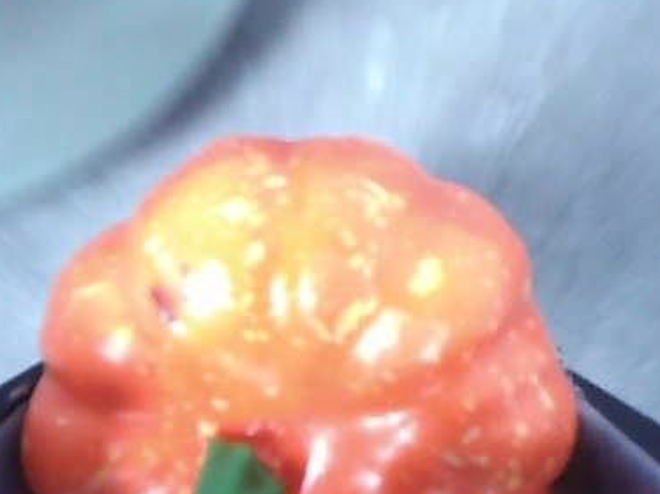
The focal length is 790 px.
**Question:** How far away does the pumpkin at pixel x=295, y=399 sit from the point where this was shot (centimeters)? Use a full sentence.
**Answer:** Seen from the camera, the pumpkin at pixel x=295, y=399 lies at a depth of 9.0 centimeters.

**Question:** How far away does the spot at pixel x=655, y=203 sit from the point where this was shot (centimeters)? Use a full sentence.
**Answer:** Seen from the camera, the spot at pixel x=655, y=203 lies at a depth of 26.6 centimeters.

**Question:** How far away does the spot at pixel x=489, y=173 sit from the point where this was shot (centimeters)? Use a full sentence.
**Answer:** Seen from the camera, the spot at pixel x=489, y=173 lies at a depth of 26.8 centimeters.

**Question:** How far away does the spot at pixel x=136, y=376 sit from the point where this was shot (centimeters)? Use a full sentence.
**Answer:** Seen from the camera, the spot at pixel x=136, y=376 lies at a depth of 9.5 centimeters.

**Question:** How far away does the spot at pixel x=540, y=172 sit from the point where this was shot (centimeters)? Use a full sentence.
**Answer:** Seen from the camera, the spot at pixel x=540, y=172 lies at a depth of 26.8 centimeters.

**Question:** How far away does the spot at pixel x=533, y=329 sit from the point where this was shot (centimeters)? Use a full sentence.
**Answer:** Seen from the camera, the spot at pixel x=533, y=329 lies at a depth of 10.6 centimeters.

